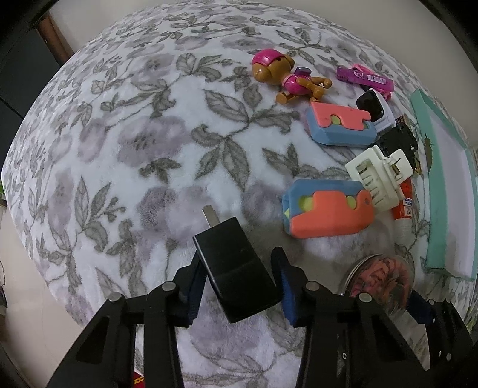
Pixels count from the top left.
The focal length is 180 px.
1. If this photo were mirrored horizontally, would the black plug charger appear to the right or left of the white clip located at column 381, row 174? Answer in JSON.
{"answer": "right"}
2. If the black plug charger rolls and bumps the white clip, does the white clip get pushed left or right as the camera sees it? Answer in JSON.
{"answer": "right"}
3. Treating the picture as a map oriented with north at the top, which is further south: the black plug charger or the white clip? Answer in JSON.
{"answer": "the black plug charger"}
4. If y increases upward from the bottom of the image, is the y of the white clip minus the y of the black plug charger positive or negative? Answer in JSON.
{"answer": "positive"}
